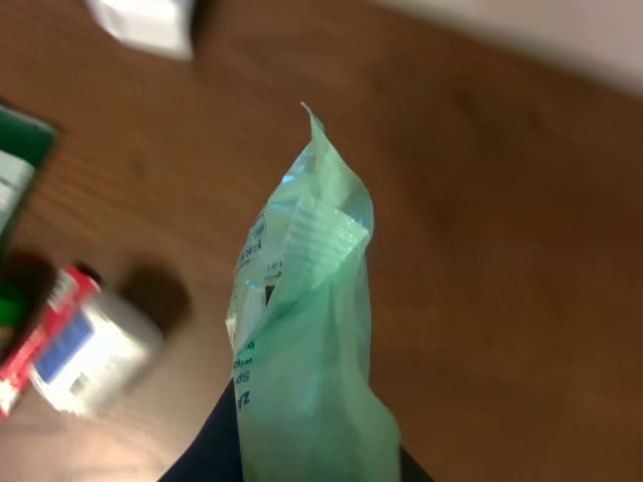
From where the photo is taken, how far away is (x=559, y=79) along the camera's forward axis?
0.484 m

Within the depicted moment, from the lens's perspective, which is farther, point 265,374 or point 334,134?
point 334,134

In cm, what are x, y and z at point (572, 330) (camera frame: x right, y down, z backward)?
(25.1, 8.9, -45.4)

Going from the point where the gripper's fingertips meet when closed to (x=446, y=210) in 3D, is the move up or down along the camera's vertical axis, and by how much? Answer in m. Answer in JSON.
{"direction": "up", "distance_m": 0.065}

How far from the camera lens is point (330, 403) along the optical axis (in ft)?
0.219

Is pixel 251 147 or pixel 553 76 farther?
pixel 553 76

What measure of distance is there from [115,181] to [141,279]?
4.08 inches

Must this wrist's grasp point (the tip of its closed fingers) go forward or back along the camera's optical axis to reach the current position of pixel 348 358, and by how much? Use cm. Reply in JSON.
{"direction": "back", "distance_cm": 2.4}

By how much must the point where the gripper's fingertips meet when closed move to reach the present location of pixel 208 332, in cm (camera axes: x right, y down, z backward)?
(-10.4, 5.6, -32.5)

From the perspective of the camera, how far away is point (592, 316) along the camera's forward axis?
45.8 cm

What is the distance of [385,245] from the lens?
44.5 centimetres

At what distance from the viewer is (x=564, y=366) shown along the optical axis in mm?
449

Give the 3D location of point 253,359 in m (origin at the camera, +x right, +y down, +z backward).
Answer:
(-0.011, 0.019, -0.071)

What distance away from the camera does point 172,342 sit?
0.415m

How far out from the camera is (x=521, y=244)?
1.507ft

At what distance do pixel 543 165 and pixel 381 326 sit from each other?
0.788 ft

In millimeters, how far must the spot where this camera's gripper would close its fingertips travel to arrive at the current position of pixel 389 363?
357

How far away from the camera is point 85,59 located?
0.437 m

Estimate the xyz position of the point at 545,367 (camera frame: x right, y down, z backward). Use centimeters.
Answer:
(22.1, 12.6, -44.7)

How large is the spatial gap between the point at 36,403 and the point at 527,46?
625 millimetres

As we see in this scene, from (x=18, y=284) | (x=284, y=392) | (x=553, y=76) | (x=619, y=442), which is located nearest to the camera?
(x=284, y=392)

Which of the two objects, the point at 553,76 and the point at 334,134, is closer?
the point at 334,134

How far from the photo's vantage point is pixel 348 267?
0.260 ft

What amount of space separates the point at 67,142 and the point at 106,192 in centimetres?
6.7

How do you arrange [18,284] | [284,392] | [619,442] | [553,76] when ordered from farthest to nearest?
1. [553,76]
2. [619,442]
3. [18,284]
4. [284,392]

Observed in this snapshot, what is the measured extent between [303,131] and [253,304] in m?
0.391

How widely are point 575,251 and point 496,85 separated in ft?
0.630
